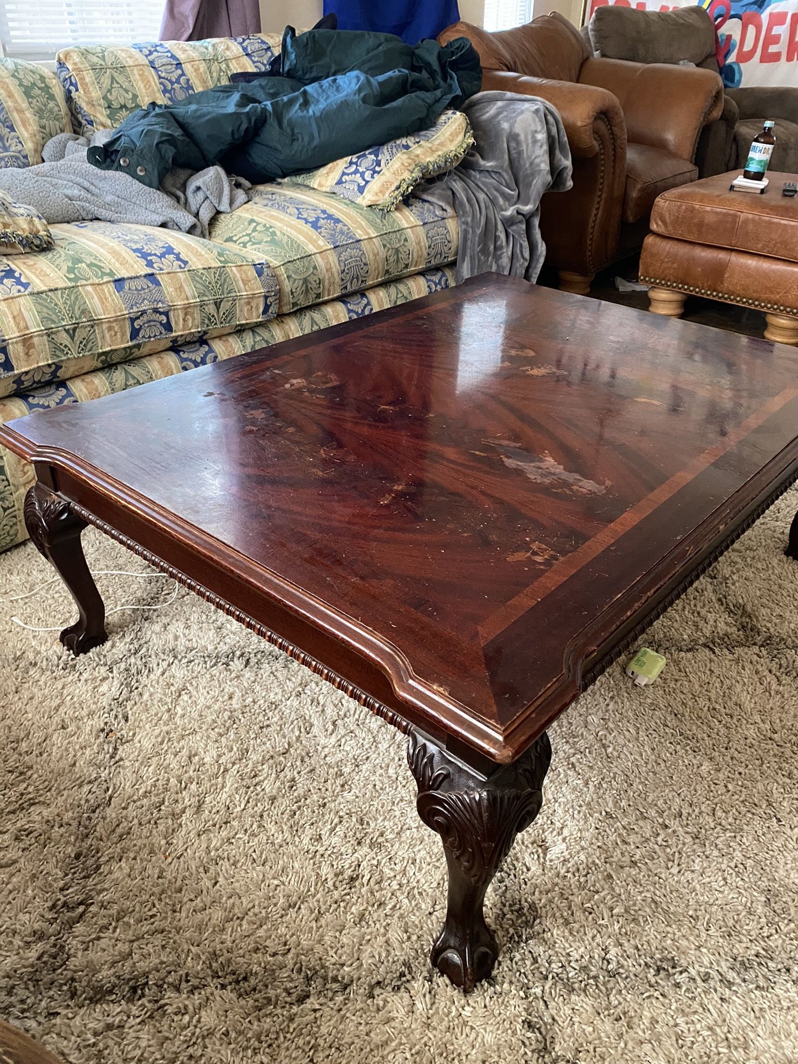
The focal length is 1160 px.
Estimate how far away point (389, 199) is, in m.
2.963
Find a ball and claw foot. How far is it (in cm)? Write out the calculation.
Location: (474, 840)
Edges: (463, 987), (478, 772)
Apparent size = sqrt((478 - 463)**2 + (987 - 772)**2) = 216 px
True size ~ 30.7 cm
Depth = focal length * true size / apparent size = 1160 * 30.7 / 216 = 164.9 cm
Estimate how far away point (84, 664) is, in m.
2.157
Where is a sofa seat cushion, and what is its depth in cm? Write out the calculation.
Location: (334, 241)
Edges: (211, 235), (455, 248)
Apparent size = sqrt((455 - 211)**2 + (248 - 235)**2) = 244 px
True size ~ 60.6 cm
Depth = focal length * true size / apparent size = 1160 * 60.6 / 244 = 288.1 cm
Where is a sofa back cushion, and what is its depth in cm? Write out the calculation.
Location: (152, 75)
Edges: (65, 92), (280, 45)
Apparent size = sqrt((280 - 65)**2 + (92 - 45)**2) = 220 px
True size ~ 59.6 cm
Depth = focal length * true size / apparent size = 1160 * 59.6 / 220 = 314.3 cm
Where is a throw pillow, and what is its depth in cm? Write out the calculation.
Location: (395, 165)
Edges: (284, 182), (471, 135)
Apparent size = sqrt((471 - 284)**2 + (182 - 135)**2) = 193 px
True size ~ 50.1 cm
Depth = focal length * true size / apparent size = 1160 * 50.1 / 193 = 301.1 cm
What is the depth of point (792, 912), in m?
1.824
